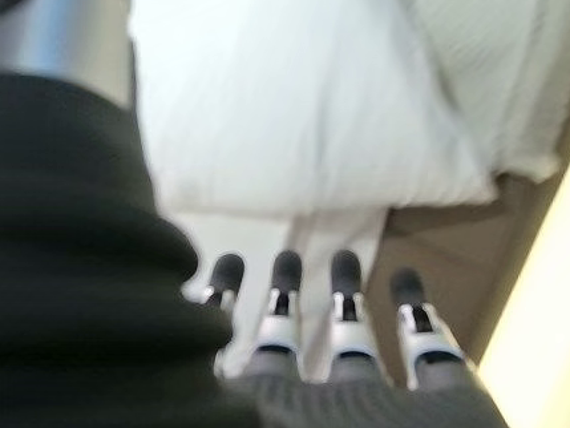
Seen from the camera, the spot at pixel (304,230) lies further off than the spot at pixel (392,113) by about 5.8 inches.
Seen from the camera, the spot at pixel (455,149) lies at a depth of 17.2 inches.
From the lens, the spot at pixel (428,194) is about 17.9 inches away.
The range from the camera to the spot at pixel (401,262) is 23.8 inches.
